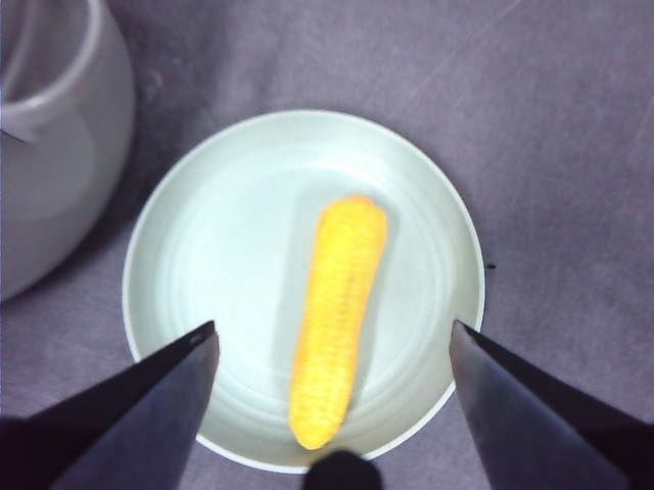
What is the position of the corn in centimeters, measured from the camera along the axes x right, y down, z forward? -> 0.8, -0.5, 24.6
